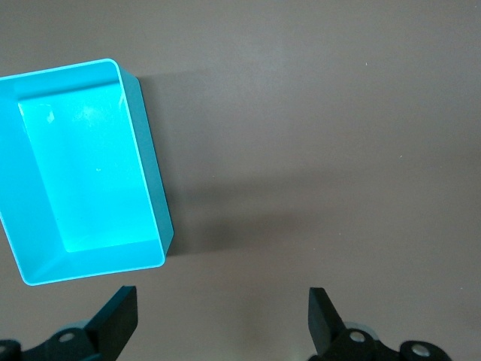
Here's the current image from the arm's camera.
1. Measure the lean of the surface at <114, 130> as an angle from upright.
90°
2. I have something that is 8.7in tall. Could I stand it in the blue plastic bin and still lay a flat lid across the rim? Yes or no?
No
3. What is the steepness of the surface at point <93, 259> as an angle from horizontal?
90°
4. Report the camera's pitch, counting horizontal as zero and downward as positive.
78°
